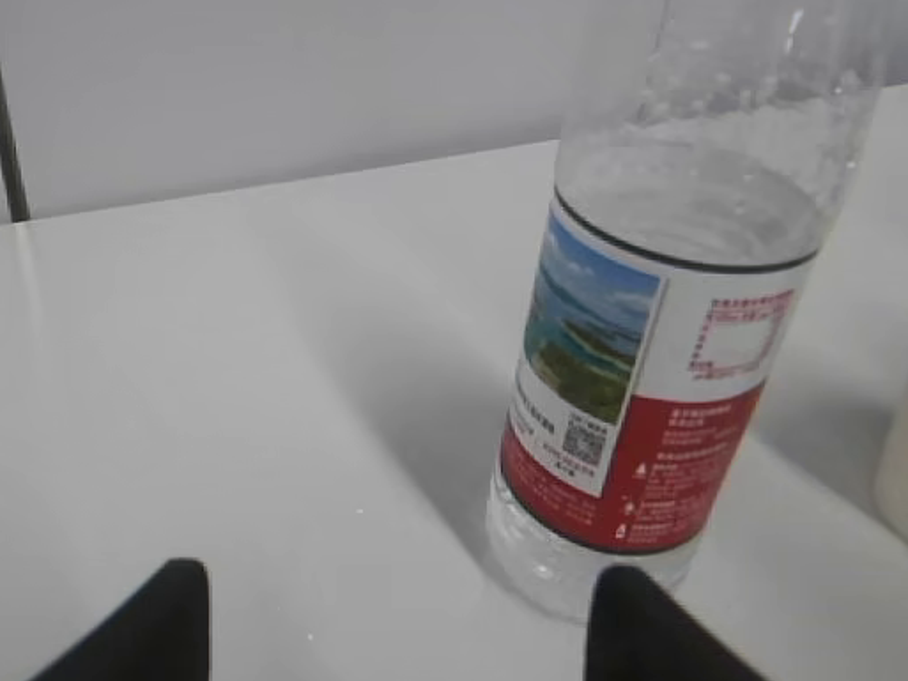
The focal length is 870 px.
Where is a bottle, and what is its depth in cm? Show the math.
Pixel: (712, 140)
Edge pixels: (543, 249), (791, 315)
Apparent size = √((791 − 543)² + (315 − 249)²) = 257 px
True size ≈ 5.6 cm
Distance = focal length × true size ÷ apparent size = 870 × 5.6 ÷ 257 = 19.0 cm
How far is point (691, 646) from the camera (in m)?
0.095
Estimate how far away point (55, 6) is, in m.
0.394
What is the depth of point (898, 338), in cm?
38.6
